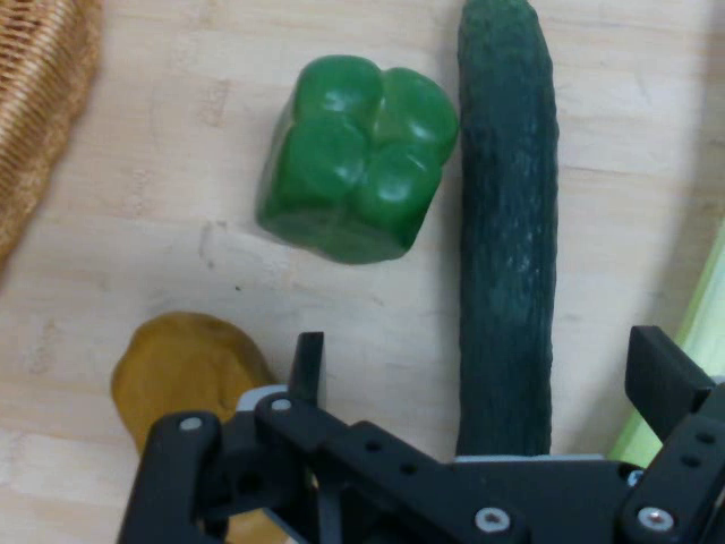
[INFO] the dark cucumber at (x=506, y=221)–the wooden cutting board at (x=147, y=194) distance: 16 cm
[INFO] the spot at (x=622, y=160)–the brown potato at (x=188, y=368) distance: 21 cm
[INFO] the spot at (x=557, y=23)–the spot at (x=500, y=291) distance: 15 cm
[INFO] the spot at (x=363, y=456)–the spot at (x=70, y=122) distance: 25 cm
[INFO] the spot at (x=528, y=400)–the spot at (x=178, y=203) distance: 17 cm
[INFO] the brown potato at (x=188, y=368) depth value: 24 cm
